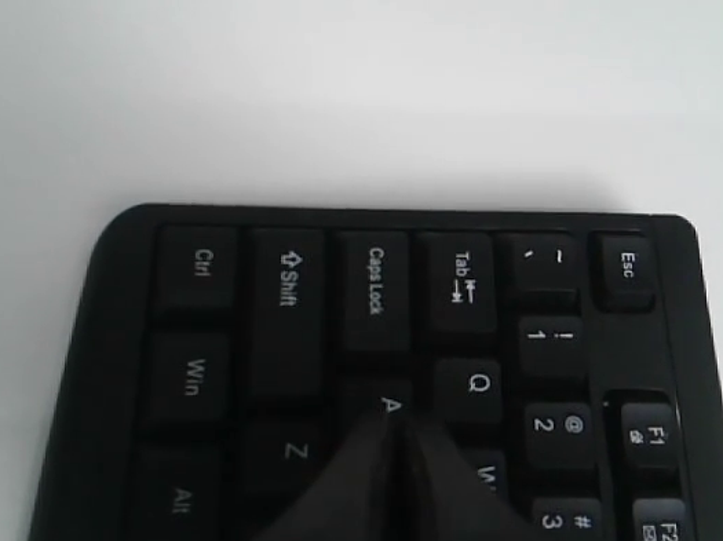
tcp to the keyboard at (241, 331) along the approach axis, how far About 3.2 cm.
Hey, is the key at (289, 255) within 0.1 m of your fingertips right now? Yes
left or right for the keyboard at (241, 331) Left!
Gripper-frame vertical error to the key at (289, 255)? 3.1 cm up.
